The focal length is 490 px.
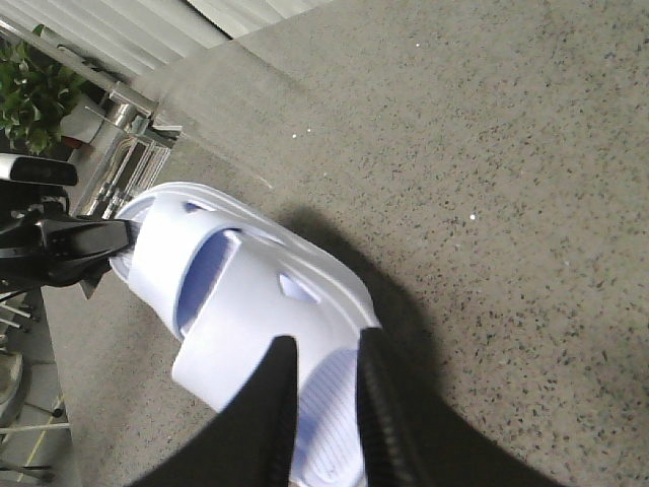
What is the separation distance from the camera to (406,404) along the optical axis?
81 millimetres

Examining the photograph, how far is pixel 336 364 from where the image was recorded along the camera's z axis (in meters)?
0.248

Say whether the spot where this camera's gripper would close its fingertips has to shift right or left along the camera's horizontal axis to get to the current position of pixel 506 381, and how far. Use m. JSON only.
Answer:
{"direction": "right", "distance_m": 0.086}

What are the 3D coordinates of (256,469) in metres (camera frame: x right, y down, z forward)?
(-0.009, 0.030, 0.065)

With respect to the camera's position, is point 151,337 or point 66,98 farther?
point 66,98

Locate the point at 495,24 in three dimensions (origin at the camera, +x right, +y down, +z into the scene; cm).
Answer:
(12.3, -15.3, 36.9)

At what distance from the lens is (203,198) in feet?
1.177

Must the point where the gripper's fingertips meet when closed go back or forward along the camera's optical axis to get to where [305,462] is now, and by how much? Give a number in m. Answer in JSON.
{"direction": "forward", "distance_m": 0.120}

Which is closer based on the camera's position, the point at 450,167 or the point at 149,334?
the point at 450,167

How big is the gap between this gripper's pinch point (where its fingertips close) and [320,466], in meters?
0.139

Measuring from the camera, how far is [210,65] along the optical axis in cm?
93.5

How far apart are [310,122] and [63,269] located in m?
0.272

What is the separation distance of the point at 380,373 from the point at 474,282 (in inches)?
8.04

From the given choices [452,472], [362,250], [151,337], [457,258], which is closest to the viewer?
[452,472]

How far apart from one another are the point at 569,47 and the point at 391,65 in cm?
17.5

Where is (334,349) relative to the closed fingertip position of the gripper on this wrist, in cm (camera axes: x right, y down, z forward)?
(0.2, 2.7, 13.3)

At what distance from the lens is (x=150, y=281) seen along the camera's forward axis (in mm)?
336

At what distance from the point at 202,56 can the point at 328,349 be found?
0.914m

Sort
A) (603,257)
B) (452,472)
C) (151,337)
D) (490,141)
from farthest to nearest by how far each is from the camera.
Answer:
(151,337) > (490,141) > (603,257) > (452,472)

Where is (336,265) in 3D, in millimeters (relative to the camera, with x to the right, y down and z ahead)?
(5, 20, 304)

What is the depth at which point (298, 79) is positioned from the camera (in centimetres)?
59.8

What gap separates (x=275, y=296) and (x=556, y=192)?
162 mm

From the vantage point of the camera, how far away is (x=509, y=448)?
22.8 cm

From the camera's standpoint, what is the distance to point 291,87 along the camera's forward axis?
0.602 m

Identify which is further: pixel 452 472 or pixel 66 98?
pixel 66 98

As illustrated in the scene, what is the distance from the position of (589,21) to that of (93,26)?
4.084 feet

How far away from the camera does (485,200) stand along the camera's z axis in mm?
303
